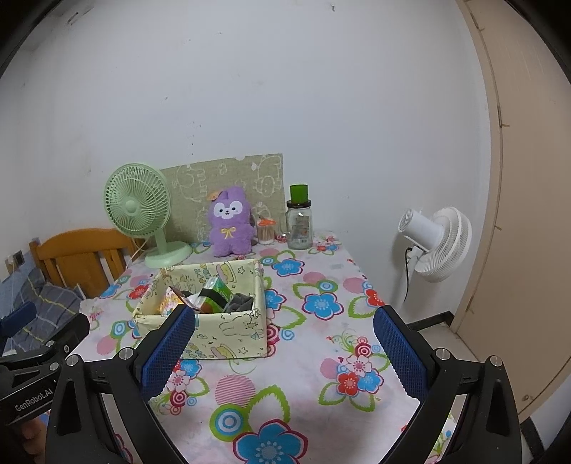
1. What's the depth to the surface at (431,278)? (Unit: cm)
63.7
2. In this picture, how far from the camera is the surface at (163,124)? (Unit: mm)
587
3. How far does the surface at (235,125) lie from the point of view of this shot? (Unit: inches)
24.7
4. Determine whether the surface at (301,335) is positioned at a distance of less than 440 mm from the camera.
yes
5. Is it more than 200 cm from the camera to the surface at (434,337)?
no
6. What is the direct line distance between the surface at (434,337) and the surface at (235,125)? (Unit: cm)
153.2
